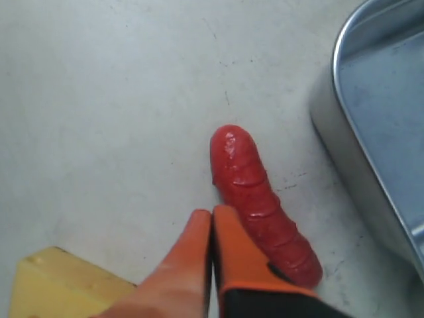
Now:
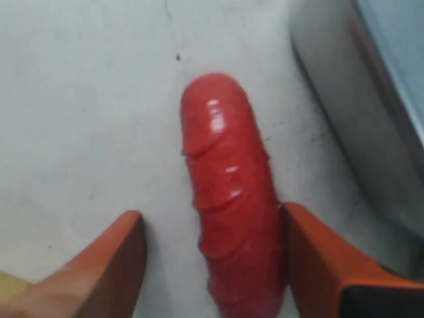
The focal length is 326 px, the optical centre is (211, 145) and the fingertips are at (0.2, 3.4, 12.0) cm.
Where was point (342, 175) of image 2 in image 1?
[350, 214]
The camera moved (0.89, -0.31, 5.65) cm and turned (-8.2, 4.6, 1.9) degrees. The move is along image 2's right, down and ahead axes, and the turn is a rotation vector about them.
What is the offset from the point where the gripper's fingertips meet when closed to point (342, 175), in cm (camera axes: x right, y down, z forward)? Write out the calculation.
Match in image 1: (350, 214)
Lens distortion: small
Without the rotation = (350, 214) rotated by (8.2, -4.6, -1.9) degrees = (319, 161)
Parallax in x = 319 - 342 = -23 px
Pixels from centre = 319 - 211 = 108 px
Depth = (focal length · move right - pixels from centre · move ahead) / parallax = (326 · 0.89 - 108 · 5.65) / (-23) = (290.14 - 610.2) / (-23) = -320.06 / (-23) = 13.9 cm
Right of the camera = (x - centre x) · depth / focal length = (342 - 211) · 13.9 / 326 = 5.6 cm
Down from the camera = (y - centre y) · depth / focal length = (175 - 145) · 13.9 / 326 = 1.3 cm
From the fingertips = (right, down, depth) - fingertips = (5.6, 1.3, 13.9) - (0.2, 3.4, 12.0) = (5.4, -2.1, 1.9) cm
If I closed now, would that point be between the fingertips? no
